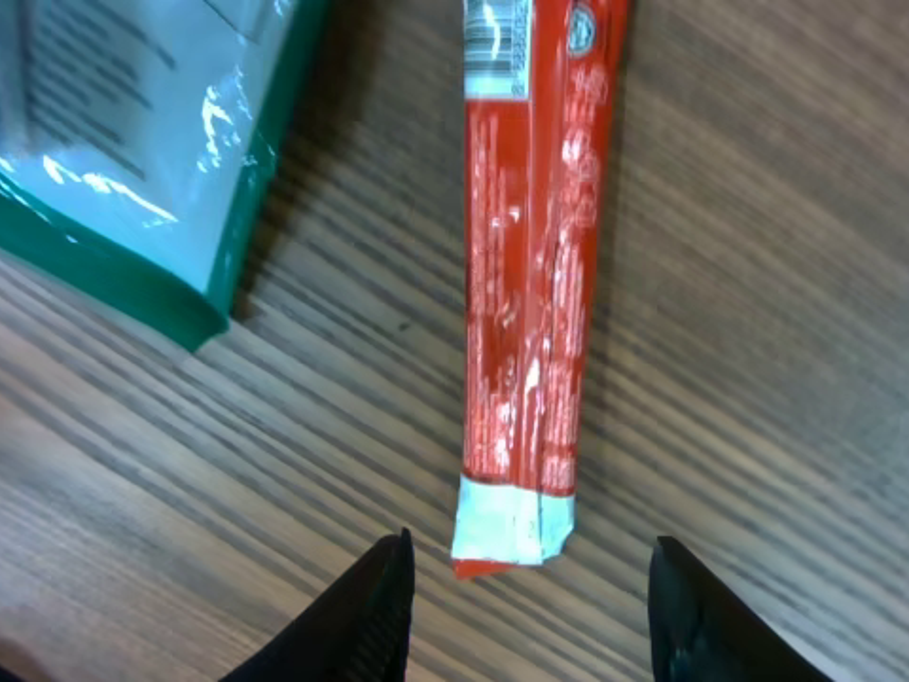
Question: The long red packet near (542, 44) — how far ahead of the fingertips along the approach axis (mm)? Just the number.
Answer: 47

Question: left shift needed to align gripper with the package near (160, 78)?
Answer: yes

Question: Determine the vertical component, in the gripper camera image, of the package near (160, 78)'s offset from the gripper's pointing line. [mm] Just the number. Count up as positive.
Answer: 68

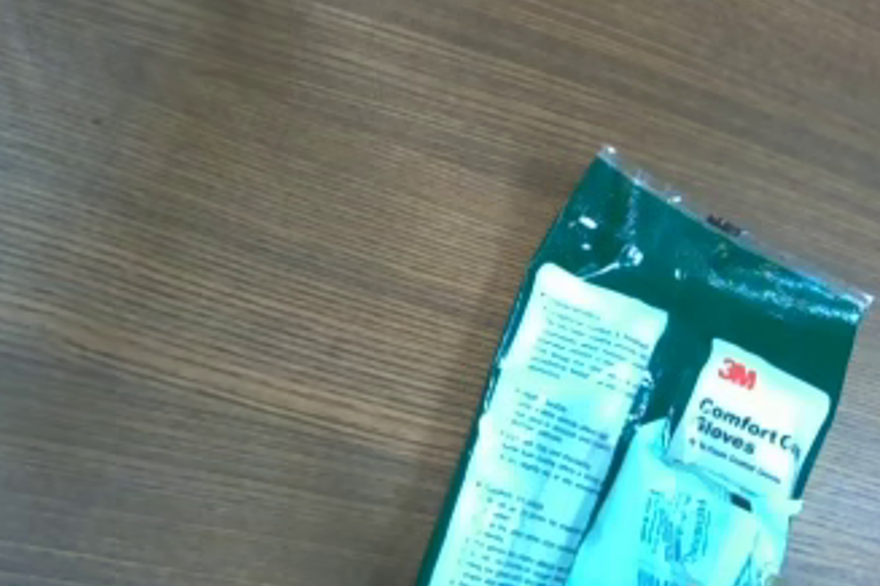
Question: The package near (671, 356) — how far ahead of the fingertips along the approach axis (mm)? Just the number.
Answer: 194

Question: left shift needed to align gripper with the package near (671, 356)?
Answer: no

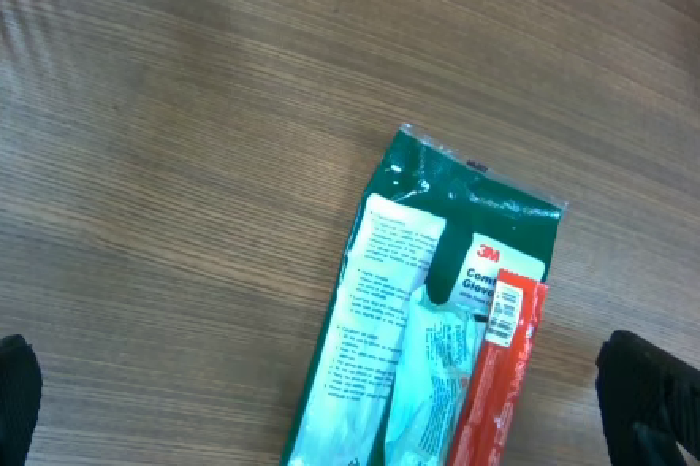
Question: The package near (441, 336) — how far ahead of the fingertips along the approach axis (mm)? Just the number.
Answer: 154

Question: left shift needed to align gripper with the package near (441, 336)?
Answer: no

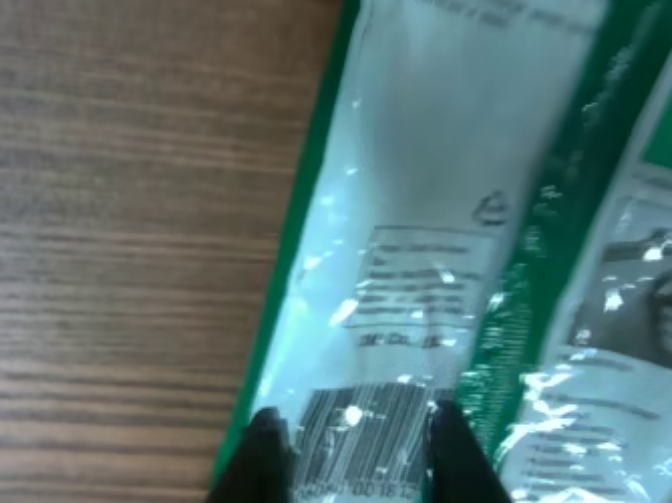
Question: The package near (630, 11) — how far ahead of the fingertips along the approach axis (mm)? Just the number.
Answer: 61

Question: left shift needed to align gripper with the package near (630, 11)?
Answer: no

